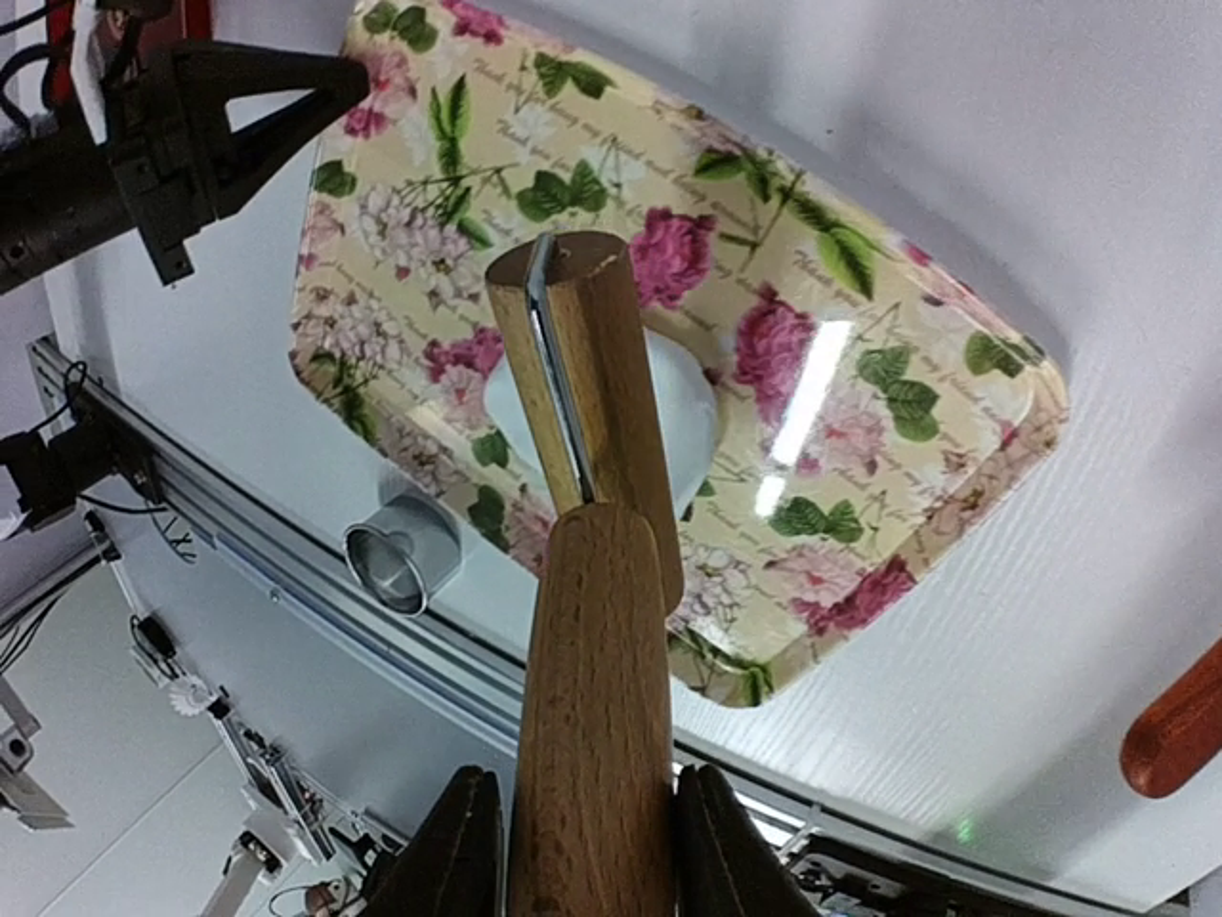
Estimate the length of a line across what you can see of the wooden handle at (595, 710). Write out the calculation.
Actual size ≈ 2.3 cm
Edge pixels: (524, 710), (669, 710)
Apparent size = 669 - 524 = 145 px
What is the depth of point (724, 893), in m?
0.061
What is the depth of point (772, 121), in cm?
18.0
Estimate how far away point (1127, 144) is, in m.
0.130
